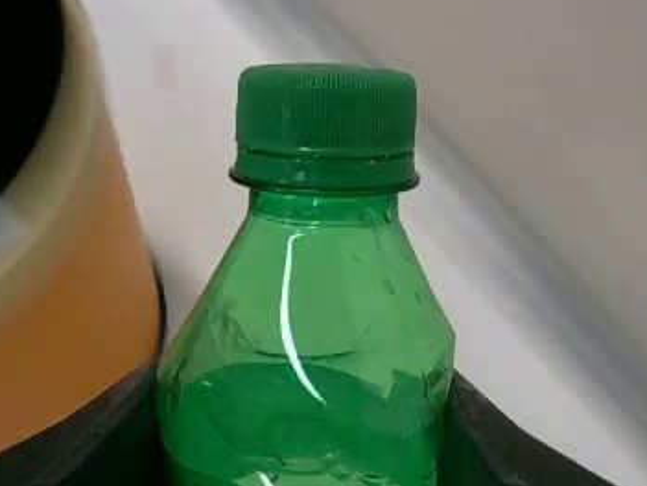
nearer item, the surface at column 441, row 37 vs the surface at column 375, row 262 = The surface at column 375, row 262
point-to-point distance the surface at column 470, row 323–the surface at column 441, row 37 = 20.2 centimetres
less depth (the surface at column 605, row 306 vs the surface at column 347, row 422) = The surface at column 347, row 422
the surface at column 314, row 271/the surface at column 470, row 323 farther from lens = The surface at column 470, row 323
